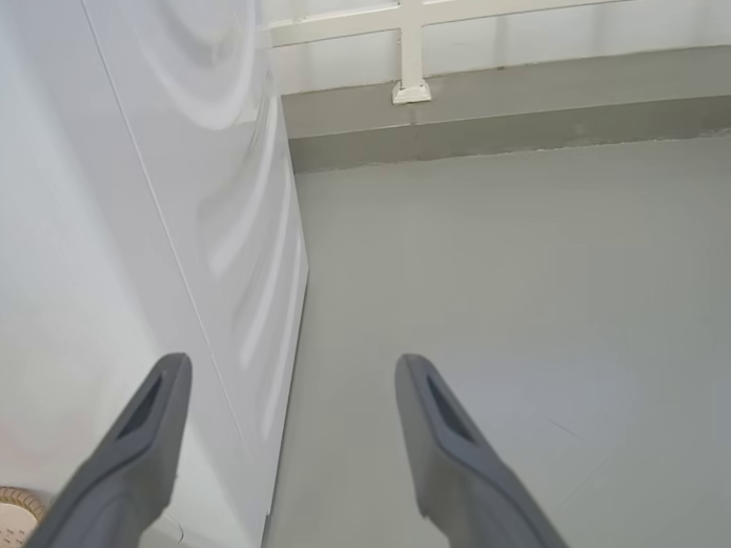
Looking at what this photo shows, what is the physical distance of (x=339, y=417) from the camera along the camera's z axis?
518mm

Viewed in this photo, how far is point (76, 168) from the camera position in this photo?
18.2 cm

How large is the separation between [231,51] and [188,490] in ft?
1.03

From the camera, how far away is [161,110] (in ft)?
0.83

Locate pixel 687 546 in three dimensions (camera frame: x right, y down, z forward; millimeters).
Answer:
(235, 201, 411)

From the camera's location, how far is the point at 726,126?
2.812 ft

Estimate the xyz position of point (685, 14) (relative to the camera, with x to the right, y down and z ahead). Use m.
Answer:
(0.518, -0.425, 0.927)

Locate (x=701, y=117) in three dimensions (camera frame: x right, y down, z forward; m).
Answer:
(0.495, -0.234, 0.852)

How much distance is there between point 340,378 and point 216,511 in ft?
0.75

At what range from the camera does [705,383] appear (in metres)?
0.53

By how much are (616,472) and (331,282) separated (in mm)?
365

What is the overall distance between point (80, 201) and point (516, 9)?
82.7cm

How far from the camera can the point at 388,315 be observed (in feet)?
2.06

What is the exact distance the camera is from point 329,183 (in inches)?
34.24

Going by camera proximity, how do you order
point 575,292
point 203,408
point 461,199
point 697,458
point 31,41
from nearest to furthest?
point 31,41
point 203,408
point 697,458
point 575,292
point 461,199

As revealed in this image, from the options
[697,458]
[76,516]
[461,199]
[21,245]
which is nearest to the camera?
[76,516]

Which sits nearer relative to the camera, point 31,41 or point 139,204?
point 31,41

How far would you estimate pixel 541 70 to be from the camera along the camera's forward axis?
94.8cm

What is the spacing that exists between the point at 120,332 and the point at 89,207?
69mm

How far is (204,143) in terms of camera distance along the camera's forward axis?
31.2 centimetres

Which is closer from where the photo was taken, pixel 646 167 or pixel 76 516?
pixel 76 516

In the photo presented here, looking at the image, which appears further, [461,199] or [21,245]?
[461,199]

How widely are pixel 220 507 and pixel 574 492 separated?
29.0cm
